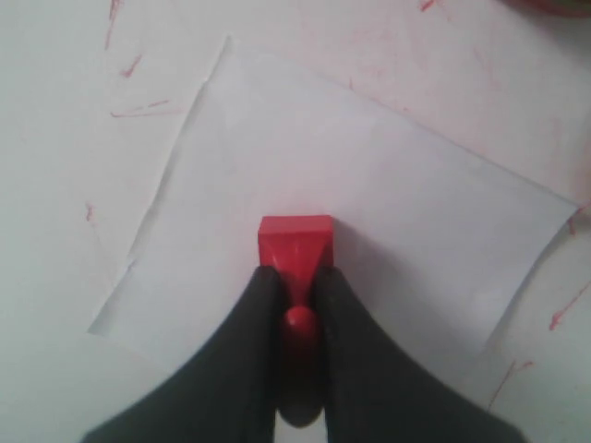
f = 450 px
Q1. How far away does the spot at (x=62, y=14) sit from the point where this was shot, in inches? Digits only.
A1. 4.9

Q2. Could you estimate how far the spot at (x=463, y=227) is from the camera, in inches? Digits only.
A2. 5.1

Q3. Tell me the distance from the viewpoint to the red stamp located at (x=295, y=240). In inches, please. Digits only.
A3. 4.6

